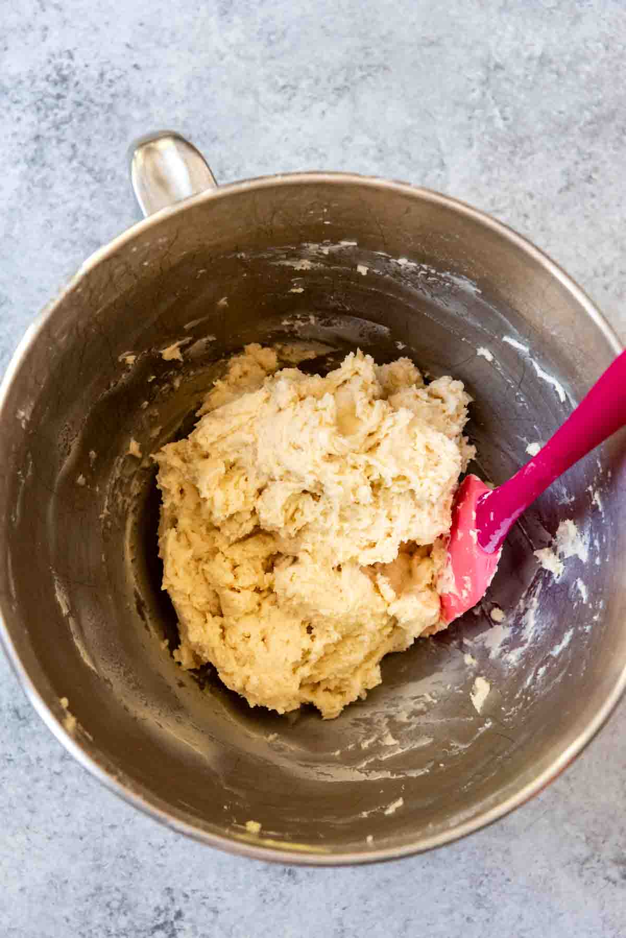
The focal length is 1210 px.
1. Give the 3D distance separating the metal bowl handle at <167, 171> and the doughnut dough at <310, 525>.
approx. 14.3 centimetres
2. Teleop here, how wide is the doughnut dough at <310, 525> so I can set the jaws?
approx. 11.9 centimetres
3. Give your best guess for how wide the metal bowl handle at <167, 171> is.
approx. 2.8 centimetres
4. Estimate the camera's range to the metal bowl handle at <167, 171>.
approx. 43.5 centimetres
